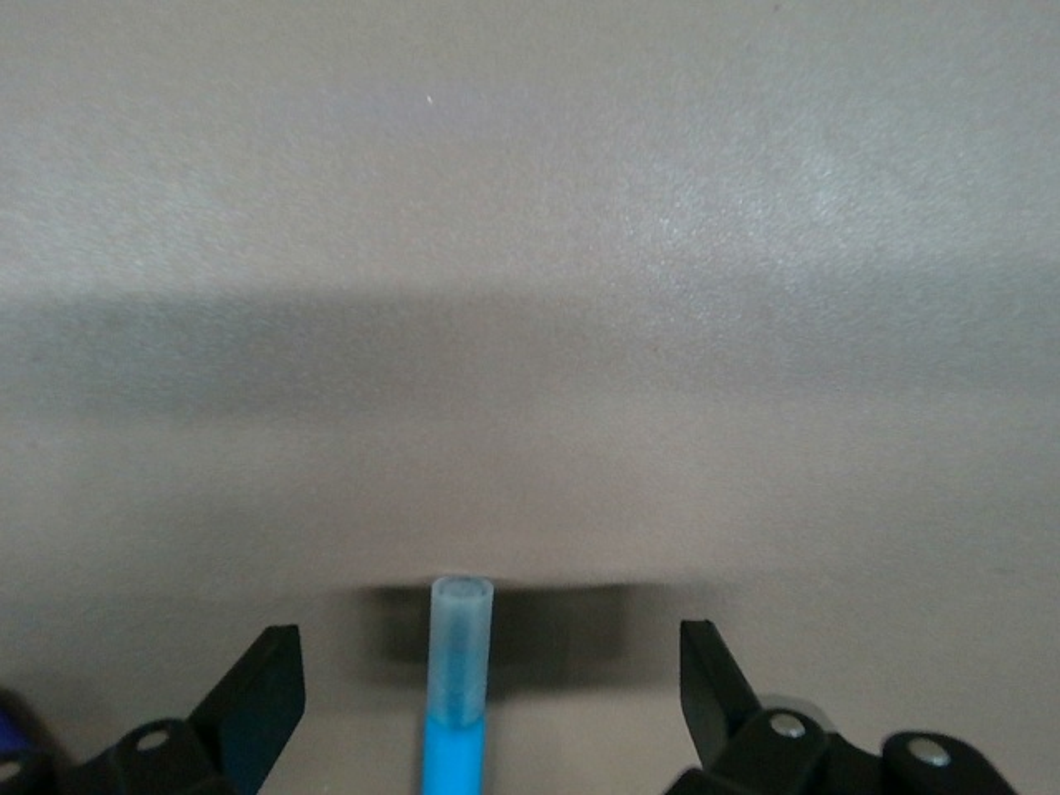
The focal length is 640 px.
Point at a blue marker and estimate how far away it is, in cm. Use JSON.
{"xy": [461, 600], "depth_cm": 15.9}
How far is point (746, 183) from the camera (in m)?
0.15
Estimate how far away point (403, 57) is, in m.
0.14
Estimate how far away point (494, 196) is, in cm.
14.7
